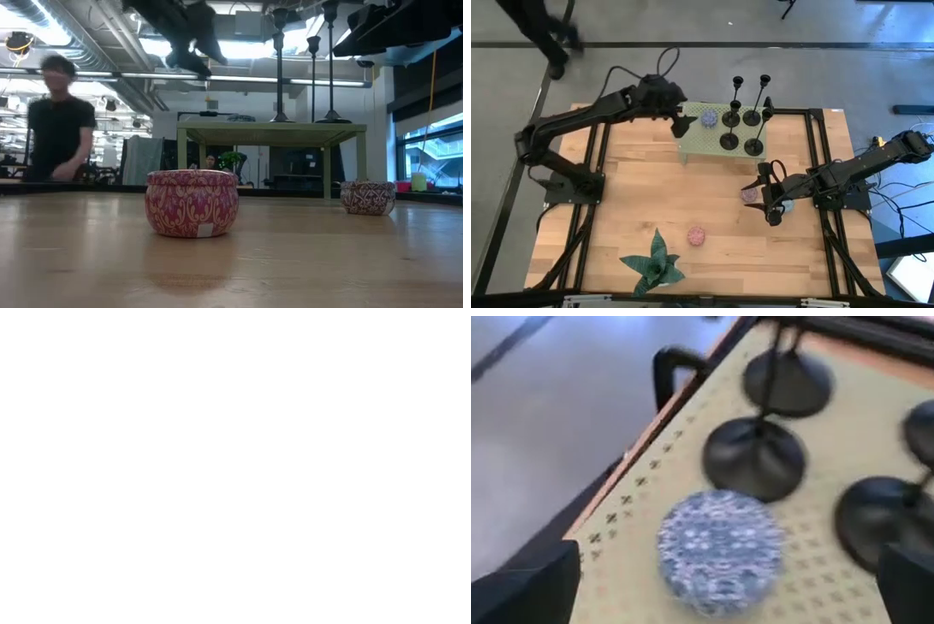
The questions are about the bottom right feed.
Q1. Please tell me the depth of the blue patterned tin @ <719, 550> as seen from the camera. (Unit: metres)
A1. 0.216

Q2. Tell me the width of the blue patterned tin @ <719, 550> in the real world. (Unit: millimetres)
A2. 59

